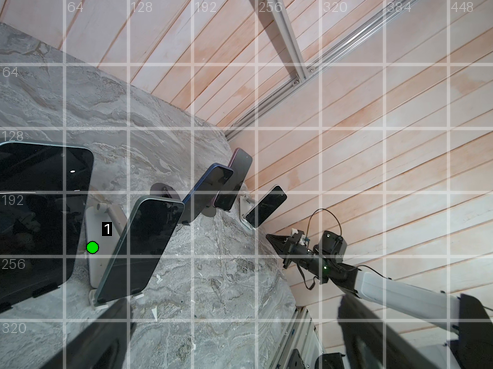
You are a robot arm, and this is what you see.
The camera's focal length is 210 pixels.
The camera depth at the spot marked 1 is 29 cm.
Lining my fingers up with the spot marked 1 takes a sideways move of 19 cm left.
